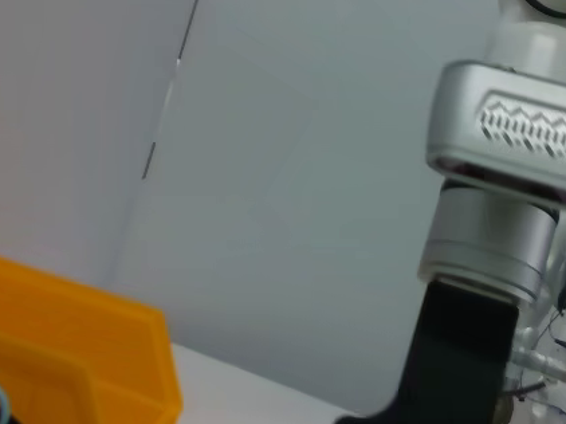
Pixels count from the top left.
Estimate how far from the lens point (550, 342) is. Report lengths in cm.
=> 203.3 cm
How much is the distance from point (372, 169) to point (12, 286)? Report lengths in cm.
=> 47.1 cm
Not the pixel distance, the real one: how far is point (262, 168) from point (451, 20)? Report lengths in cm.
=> 27.4 cm
